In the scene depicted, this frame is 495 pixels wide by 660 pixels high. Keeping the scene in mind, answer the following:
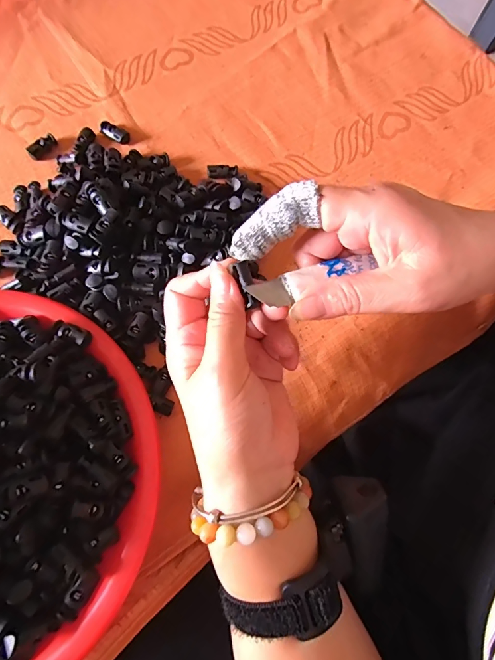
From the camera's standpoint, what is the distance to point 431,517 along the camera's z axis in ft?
1.007

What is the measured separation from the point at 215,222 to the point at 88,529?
0.230 metres

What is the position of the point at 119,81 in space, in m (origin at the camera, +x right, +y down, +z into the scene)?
(-0.127, -0.245, 0.372)

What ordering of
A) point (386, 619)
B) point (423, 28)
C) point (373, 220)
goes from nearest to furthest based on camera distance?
point (373, 220) < point (386, 619) < point (423, 28)

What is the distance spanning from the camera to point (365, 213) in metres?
0.177

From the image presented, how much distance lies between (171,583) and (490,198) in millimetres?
403

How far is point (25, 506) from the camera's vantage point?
8.41 inches

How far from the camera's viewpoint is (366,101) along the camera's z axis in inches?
14.73

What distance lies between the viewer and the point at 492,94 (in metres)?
0.379

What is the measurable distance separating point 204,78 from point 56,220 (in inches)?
8.46

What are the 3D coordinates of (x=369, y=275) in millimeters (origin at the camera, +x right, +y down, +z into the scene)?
(59, -26, 184)

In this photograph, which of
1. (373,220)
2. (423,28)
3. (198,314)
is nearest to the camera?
(373,220)

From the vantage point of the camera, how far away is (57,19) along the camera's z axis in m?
0.393

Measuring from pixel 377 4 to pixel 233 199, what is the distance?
30.8 centimetres

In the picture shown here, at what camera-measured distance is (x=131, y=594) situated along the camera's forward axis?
24.7 centimetres

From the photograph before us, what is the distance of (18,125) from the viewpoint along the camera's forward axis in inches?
13.99

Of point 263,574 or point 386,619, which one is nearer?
point 263,574

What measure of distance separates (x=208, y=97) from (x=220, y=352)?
0.302m

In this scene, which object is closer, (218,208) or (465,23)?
(218,208)

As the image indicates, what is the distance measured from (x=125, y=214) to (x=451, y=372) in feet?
1.067

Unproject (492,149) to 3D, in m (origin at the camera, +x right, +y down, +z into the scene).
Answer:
(0.234, -0.172, 0.359)

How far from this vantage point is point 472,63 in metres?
0.389

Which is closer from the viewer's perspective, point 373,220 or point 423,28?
point 373,220
